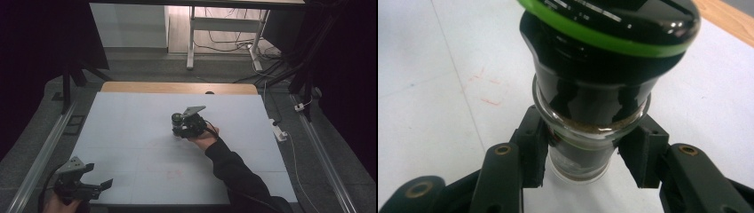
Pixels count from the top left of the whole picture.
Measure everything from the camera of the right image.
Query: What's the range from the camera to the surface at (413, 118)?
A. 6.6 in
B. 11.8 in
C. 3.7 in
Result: A. 6.6 in
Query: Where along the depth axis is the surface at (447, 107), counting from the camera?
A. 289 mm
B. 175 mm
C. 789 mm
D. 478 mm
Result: B. 175 mm
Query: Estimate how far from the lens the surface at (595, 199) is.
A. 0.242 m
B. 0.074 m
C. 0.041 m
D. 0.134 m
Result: D. 0.134 m
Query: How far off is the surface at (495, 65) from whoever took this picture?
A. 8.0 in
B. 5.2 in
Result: A. 8.0 in
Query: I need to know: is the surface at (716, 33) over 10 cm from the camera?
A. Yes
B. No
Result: A. Yes
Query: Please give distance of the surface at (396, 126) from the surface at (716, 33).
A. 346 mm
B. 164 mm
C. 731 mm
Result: A. 346 mm
